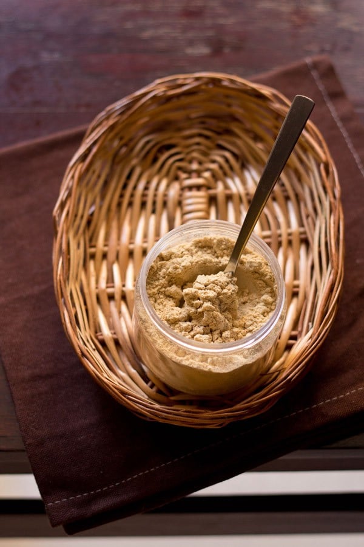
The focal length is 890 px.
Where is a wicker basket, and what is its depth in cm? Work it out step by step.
Location: (172, 189)
Edge pixels: (160, 420), (218, 75)
Size in pixels = √((218 − 160)² + (420 − 75)²) = 350 px
Actual size ≈ 23.5 cm
Distance = focal length × actual size / size in pixels = 890 × 23.5 / 350 = 59.8 cm
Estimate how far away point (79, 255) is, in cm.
57.8
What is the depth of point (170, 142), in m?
0.63
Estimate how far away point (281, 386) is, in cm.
51.9
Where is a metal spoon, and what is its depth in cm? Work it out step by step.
Location: (272, 171)
Edge pixels: (227, 272), (305, 97)
Size in pixels = √((305 − 227)² + (272 − 97)²) = 192 px
Actual size ≈ 10.7 cm
Distance = focal length × actual size / size in pixels = 890 × 10.7 / 192 = 49.6 cm
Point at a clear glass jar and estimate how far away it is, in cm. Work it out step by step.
Location: (201, 355)
Edge pixels: (204, 221), (204, 394)
Size in pixels = 394 − 221 = 173 px
Actual size ≈ 9.9 cm
Distance = focal length × actual size / size in pixels = 890 × 9.9 / 173 = 50.9 cm
